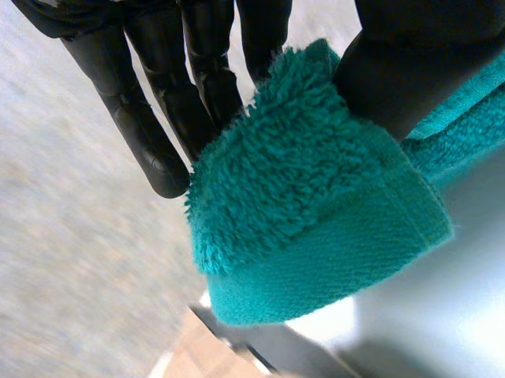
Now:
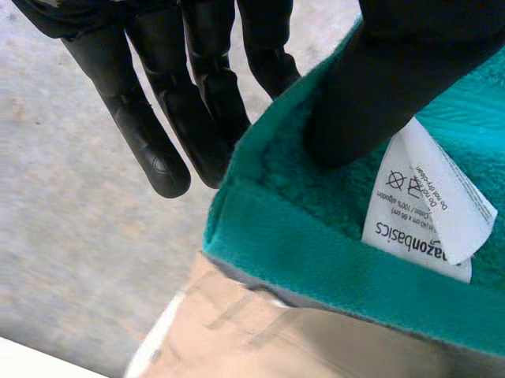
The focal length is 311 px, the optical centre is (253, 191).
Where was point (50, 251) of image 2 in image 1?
[40, 309]
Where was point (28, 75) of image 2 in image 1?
[25, 138]
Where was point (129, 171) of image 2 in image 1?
[120, 223]
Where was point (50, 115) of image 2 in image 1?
[45, 173]
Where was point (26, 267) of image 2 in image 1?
[13, 327]
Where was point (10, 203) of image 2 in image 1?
[1, 261]
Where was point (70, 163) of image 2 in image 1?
[63, 219]
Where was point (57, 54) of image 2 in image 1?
[55, 117]
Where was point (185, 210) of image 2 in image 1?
[177, 261]
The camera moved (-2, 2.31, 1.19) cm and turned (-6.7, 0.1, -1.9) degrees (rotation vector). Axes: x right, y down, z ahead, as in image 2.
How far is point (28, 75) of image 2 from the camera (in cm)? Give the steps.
In image 1: (25, 138)
Lens distortion: small
With the camera's turn undone = (25, 138) rotated by (6.7, -0.1, 1.9) degrees = (20, 92)
Parallax in y = 92 - 75 = 17 px
Pixels from centre = 92 - 191 = -99 px
Depth = (focal length * move down - pixels from centre * move ahead) / parallax = (311 * 2.31 - (-99) * 1.19) / 17 = (718.41 - (-117.81)) / 17 = 836.22 / 17 = 49.2 cm
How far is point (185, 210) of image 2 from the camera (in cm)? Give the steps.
In image 1: (177, 261)
Lens distortion: small
With the camera's turn undone = (177, 261) rotated by (6.7, -0.1, 1.9) degrees = (176, 221)
Parallax in y = 221 - 210 = 11 px
Pixels from centre = 221 - 191 = 30 px
Depth = (focal length * move down - pixels from centre * move ahead) / parallax = (311 * 2.31 - 30 * 1.19) / 11 = (718.41 - 35.7) / 11 = 682.71 / 11 = 62.1 cm
